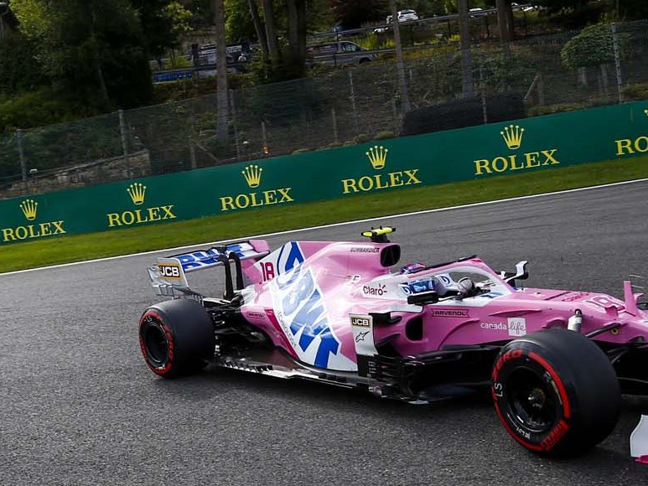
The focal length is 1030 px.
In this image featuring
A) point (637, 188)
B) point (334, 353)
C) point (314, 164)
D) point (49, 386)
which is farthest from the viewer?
point (314, 164)

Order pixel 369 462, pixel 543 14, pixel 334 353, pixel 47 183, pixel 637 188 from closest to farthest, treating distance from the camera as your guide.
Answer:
pixel 369 462 < pixel 334 353 < pixel 637 188 < pixel 47 183 < pixel 543 14

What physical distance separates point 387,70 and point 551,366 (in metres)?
25.7

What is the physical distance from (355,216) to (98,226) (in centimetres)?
715

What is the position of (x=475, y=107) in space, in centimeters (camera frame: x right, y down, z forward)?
(362, -324, 2519)

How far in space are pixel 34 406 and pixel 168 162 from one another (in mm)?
21933

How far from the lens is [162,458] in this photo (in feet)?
19.1

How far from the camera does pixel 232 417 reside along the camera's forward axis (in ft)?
21.5

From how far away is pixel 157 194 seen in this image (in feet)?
77.8

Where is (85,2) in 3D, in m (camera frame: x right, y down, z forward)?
(-11.34, -11.44, 48.81)

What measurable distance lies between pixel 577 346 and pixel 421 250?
8.52m

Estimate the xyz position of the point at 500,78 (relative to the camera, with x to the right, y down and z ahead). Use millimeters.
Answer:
(5051, -4720, 30253)

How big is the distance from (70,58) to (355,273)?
43.7 meters

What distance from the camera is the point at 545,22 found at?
5549 cm

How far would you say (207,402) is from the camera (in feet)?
23.0

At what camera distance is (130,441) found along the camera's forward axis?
627 centimetres

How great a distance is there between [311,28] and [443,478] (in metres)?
74.7

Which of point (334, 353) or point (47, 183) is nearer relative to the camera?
point (334, 353)

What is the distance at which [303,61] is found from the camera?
168ft

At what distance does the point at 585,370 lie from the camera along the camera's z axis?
4819mm

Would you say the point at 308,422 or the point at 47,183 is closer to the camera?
the point at 308,422

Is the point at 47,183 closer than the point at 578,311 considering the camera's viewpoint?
No

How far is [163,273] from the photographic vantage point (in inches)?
345
